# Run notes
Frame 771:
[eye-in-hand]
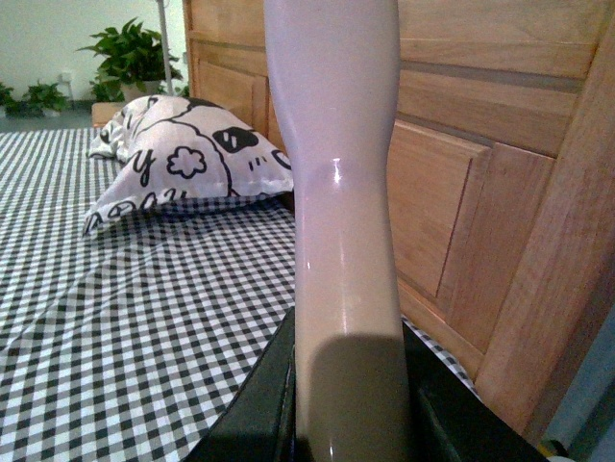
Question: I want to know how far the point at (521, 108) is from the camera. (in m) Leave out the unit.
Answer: 0.374

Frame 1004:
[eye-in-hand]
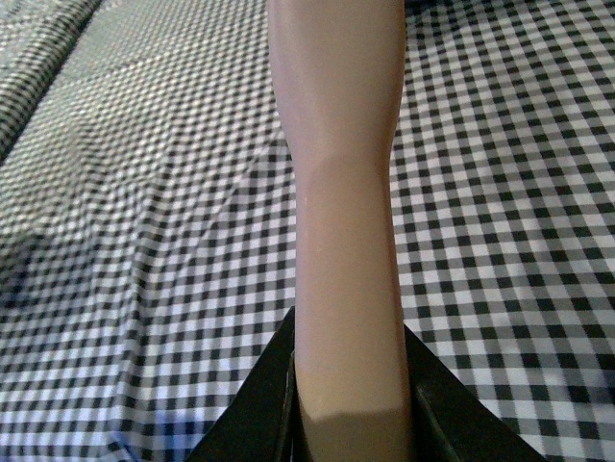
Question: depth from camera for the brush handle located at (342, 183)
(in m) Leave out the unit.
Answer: 0.085

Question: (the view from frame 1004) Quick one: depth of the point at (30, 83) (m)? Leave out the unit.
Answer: 0.812

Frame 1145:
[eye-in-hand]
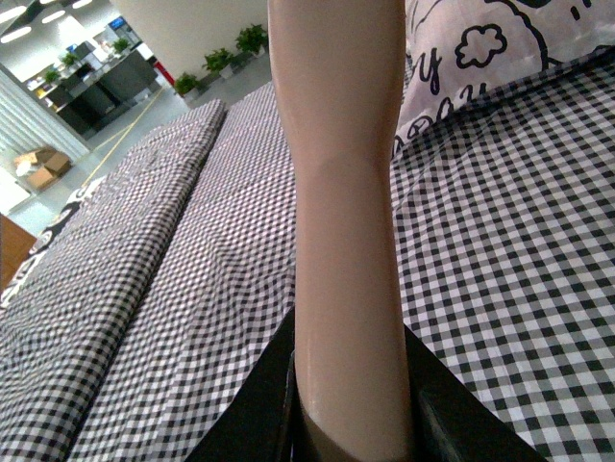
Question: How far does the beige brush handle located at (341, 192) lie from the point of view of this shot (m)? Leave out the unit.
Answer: 0.086

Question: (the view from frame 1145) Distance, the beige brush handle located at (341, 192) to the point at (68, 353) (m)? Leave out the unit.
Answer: 0.851

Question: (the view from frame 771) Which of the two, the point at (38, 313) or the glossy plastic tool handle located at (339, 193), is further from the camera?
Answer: point at (38, 313)

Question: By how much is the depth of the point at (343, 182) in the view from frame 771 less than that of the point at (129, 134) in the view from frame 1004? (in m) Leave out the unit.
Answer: 0.532

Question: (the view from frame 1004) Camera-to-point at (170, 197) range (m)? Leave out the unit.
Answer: 0.493

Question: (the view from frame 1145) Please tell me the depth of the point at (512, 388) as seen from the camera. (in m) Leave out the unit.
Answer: 0.354

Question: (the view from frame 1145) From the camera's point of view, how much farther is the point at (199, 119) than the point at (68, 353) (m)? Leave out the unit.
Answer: 0.739

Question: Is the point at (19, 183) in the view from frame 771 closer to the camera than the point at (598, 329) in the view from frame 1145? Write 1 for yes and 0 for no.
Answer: 0

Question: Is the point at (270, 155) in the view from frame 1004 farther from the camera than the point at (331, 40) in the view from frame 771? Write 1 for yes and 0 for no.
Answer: 1

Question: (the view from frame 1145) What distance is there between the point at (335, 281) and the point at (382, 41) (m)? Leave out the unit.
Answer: 0.063

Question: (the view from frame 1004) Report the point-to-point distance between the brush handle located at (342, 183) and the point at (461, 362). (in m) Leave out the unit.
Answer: 0.238

